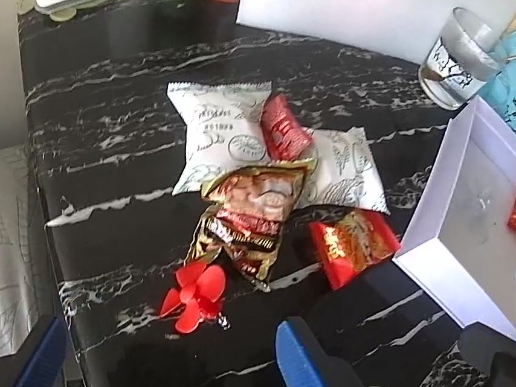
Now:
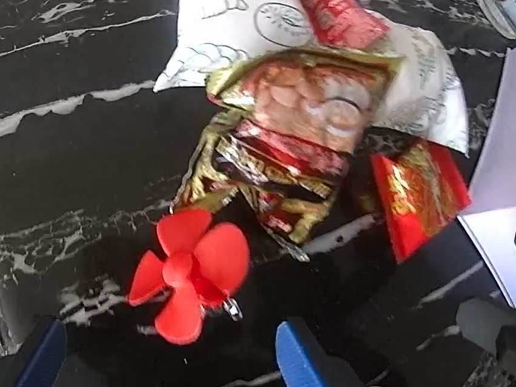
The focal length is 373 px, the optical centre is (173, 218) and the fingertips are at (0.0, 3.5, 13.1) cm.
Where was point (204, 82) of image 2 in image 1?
[200, 188]
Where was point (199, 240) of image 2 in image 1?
[199, 276]
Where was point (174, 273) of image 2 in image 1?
[185, 295]
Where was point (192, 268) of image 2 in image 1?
[195, 291]
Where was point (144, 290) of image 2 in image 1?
[168, 308]
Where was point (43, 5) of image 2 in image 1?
[100, 137]
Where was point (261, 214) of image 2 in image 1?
[236, 262]
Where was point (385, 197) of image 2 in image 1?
[322, 248]
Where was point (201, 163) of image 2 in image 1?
[199, 234]
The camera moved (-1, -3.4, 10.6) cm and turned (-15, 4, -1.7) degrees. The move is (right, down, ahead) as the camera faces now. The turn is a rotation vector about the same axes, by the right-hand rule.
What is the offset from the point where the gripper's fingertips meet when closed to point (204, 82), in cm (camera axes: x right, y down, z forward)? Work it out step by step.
In image 1: (200, 188)
Lens distortion: too large to triangulate
Depth by eye ≈ 15.0 cm
Right of the camera ≈ 1.3 cm
Down from the camera ≈ -5.8 cm
From the fingertips = (right, down, depth) − fingertips = (1.3, -5.8, 15.0) − (0.0, 3.5, 13.1) = (1.3, -9.3, 1.9) cm
Between the fingers? no
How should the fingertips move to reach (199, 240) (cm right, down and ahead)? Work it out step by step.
In image 1: (199, 276)
Lens distortion: small
Corrected for the turn = (199, 276) rotated by (15, -4, 1.7) degrees = (172, 178)
Shift in y = 178 − 240 = -62 px
Pixels from centre = 178 − 218 = -40 px
Depth = (focal length × move down − pixels from centre × move ahead) ÷ shift = (373 × (-3.4) − (-40) × 10.6) ÷ (-62) = (-1268.2 − (-424)) ÷ (-62) = -844.2 ÷ (-62) = 13.6 cm
Right of the camera = (x − centre x) × depth ÷ focal length = (199 − 173) × 13.6 ÷ 373 = 0.9 cm
Down from the camera = (y − centre y) × depth ÷ focal length = (240 − 218) × 13.6 ÷ 373 = 0.8 cm
From the fingertips = (right, down, depth) − fingertips = (0.9, 0.8, 13.6) − (0.0, 3.5, 13.1) = (0.9, -2.7, 0.5) cm
Between the fingers? no
